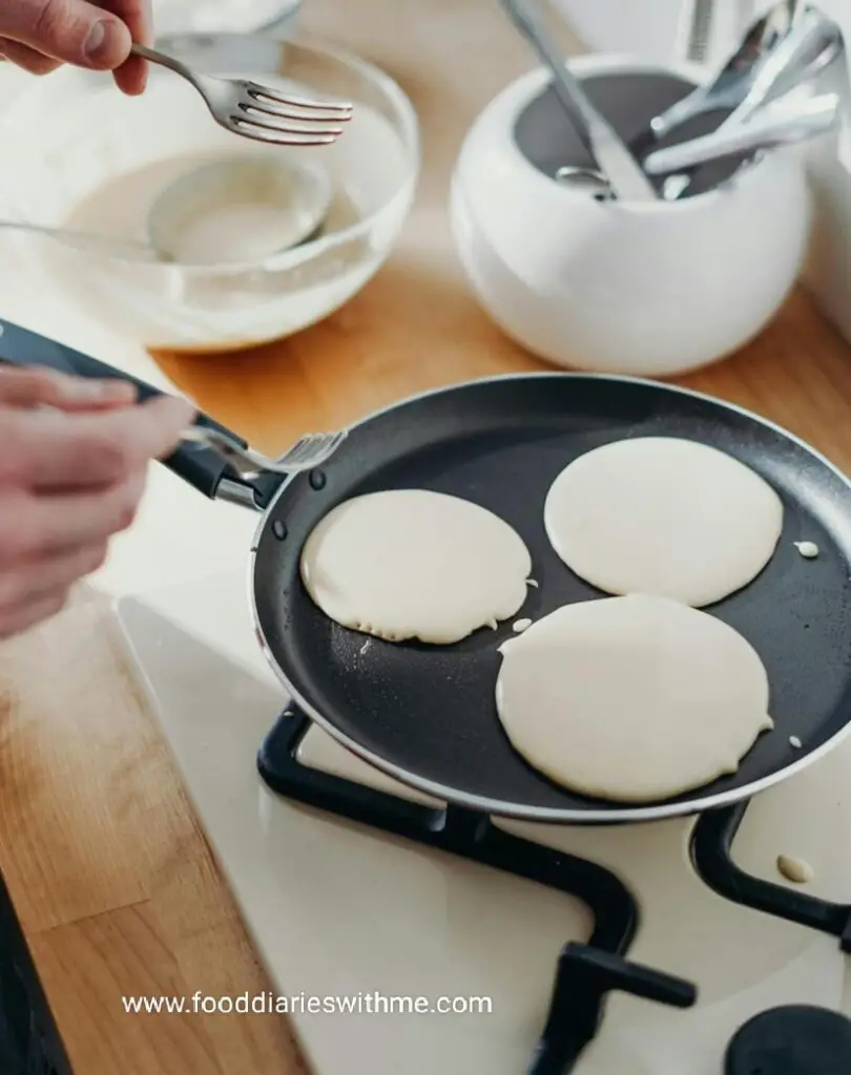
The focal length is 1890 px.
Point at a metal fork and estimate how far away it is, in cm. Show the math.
Pixel: (261, 107)
Opposite edges: (131, 49), (338, 135)
Span in the image = √((338 - 131)² + (135 - 49)²) = 224 px
True span ≈ 9.6 cm
Distance = focal length · true span / span in the image = 1890 · 9.6 / 224 = 81.0 cm
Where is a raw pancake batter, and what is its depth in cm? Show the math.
Pixel: (631, 698)
Opposite edges: (496, 691), (767, 704)
Span in the image = √((767 - 496)² + (704 - 691)²) = 271 px
True span ≈ 10.3 cm
Distance = focal length · true span / span in the image = 1890 · 10.3 / 271 = 71.8 cm
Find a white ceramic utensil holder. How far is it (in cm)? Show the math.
Pixel: (619, 245)
Opposite edges: (454, 174), (787, 294)
Span in the image = √((787 - 454)² + (294 - 174)²) = 354 px
True span ≈ 15.7 cm
Distance = focal length · true span / span in the image = 1890 · 15.7 / 354 = 83.8 cm
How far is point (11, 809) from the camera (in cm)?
72.5
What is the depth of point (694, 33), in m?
0.934
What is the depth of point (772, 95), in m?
0.831
